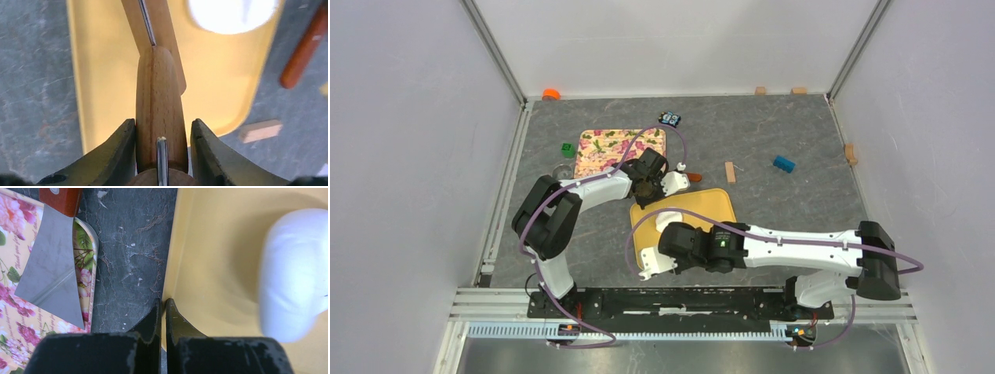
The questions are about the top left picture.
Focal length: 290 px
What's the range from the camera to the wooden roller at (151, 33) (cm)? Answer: Depth: 17.7 centimeters.
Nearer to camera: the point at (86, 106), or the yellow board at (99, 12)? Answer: The yellow board at (99, 12) is in front.
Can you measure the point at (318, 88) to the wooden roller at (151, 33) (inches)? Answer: I'd say 15.7 inches.
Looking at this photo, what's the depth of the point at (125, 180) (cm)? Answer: It's 11.2 centimeters away.
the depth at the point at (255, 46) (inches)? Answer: I'd estimate 13.4 inches.
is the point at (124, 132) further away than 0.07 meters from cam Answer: yes
